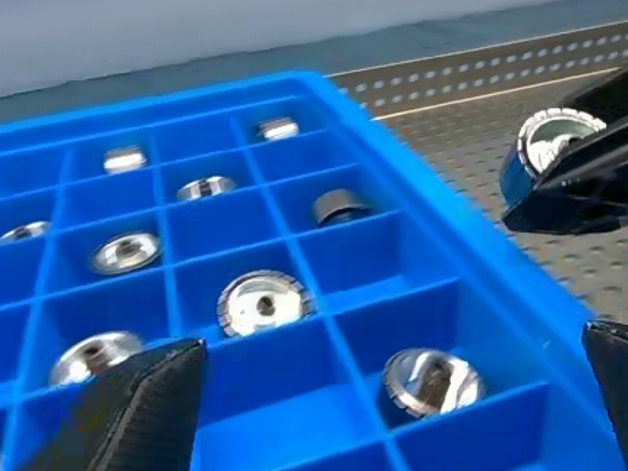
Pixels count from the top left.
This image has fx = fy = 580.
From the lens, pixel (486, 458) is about 6.6 inches away.
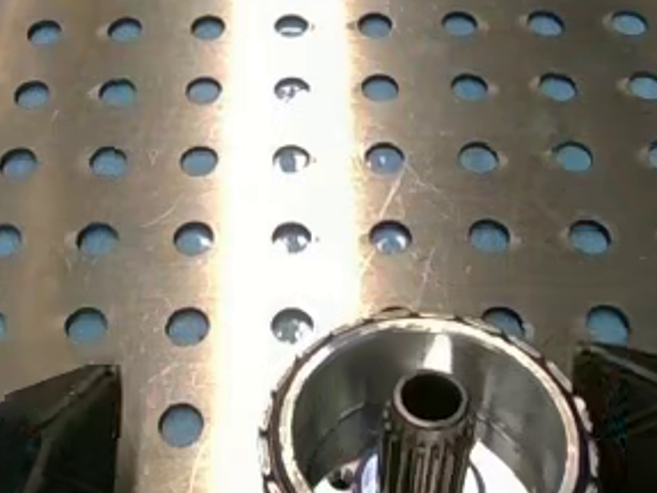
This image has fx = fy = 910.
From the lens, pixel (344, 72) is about 6.0 inches away.
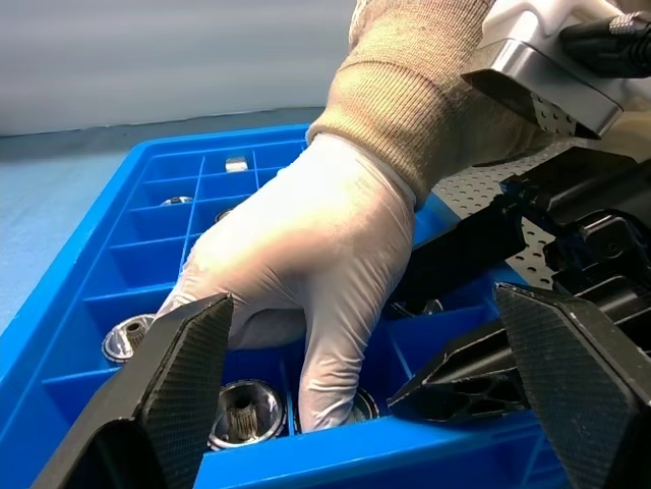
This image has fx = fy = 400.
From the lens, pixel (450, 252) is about 7.2 inches away.
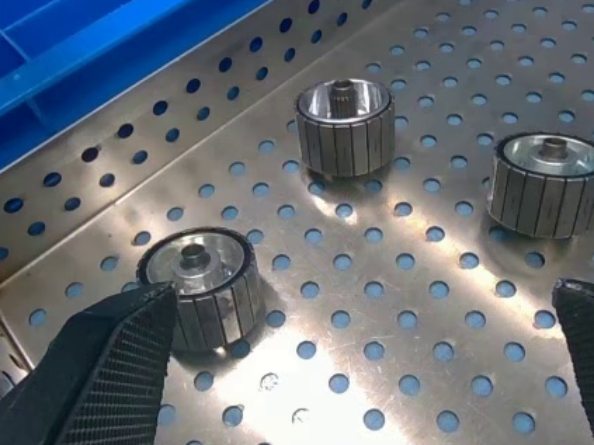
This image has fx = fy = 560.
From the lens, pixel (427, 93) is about 9.8 inches away.
